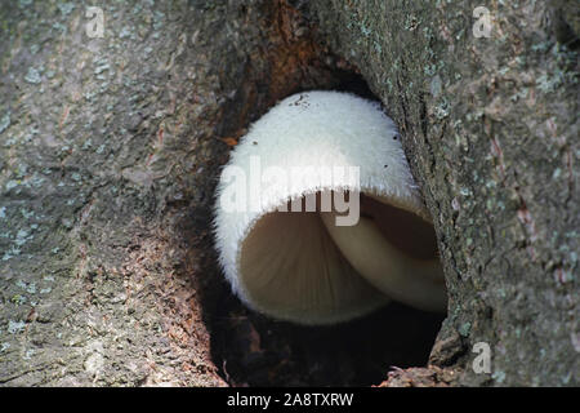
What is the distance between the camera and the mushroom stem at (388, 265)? approximately 17.8 inches
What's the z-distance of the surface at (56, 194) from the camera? approximately 16.0 inches
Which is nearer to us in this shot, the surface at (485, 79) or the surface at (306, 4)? the surface at (485, 79)
